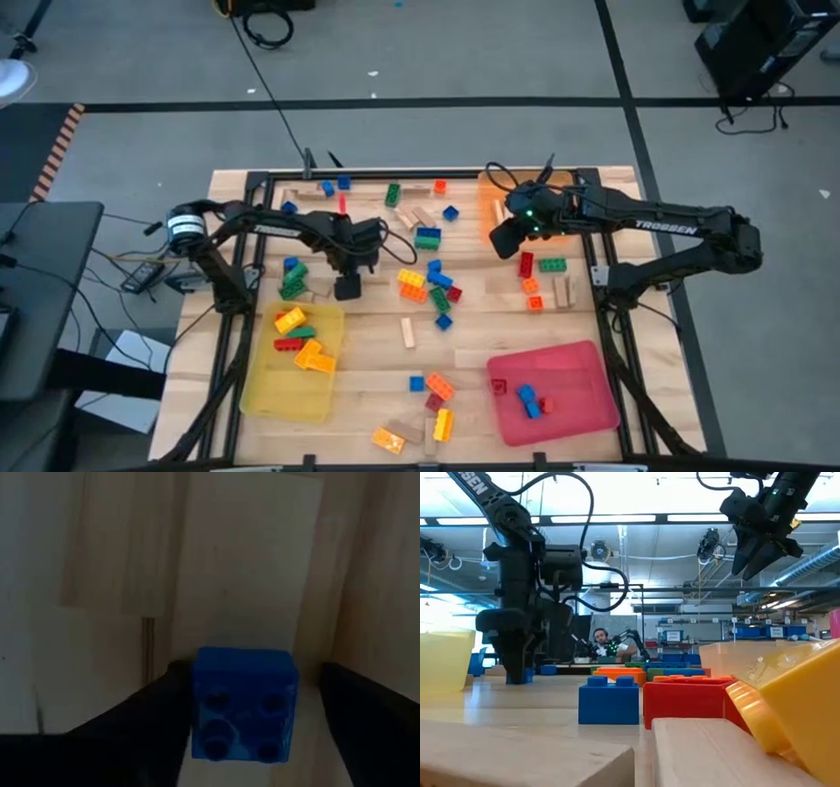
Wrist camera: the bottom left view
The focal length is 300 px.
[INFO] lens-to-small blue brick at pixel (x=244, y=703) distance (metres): 0.08
